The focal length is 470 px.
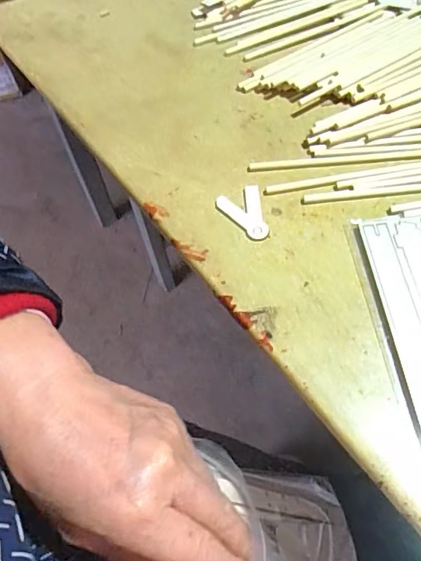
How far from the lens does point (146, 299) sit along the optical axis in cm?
108.2

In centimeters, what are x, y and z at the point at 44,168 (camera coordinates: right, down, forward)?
(-51.5, -35.0, 145.9)

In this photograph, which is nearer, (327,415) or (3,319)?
(327,415)

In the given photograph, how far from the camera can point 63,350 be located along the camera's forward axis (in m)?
0.264

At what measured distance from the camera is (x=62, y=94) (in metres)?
0.395

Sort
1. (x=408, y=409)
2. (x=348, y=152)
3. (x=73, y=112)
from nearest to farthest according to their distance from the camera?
(x=408, y=409), (x=348, y=152), (x=73, y=112)

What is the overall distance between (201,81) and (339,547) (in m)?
0.403

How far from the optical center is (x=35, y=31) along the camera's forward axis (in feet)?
1.517

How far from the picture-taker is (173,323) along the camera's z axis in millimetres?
1046

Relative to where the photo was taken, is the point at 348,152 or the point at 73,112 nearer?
the point at 348,152

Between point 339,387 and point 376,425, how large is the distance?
0.025 metres

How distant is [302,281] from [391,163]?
0.118 metres

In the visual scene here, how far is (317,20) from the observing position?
41.8 cm

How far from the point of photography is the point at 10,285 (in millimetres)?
273

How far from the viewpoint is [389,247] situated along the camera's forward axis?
0.283 m

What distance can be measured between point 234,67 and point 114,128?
12.1 centimetres

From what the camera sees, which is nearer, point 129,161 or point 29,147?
point 129,161

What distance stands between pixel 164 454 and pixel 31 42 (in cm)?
41.7

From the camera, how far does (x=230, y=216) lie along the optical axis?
31.0 cm

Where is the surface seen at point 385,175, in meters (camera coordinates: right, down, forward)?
(0.122, -0.073, 0.318)

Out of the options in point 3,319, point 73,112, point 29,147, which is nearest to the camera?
point 3,319

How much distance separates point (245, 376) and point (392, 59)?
723 millimetres

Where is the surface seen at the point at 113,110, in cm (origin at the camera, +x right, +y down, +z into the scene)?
(-8.0, -14.1, 38.2)
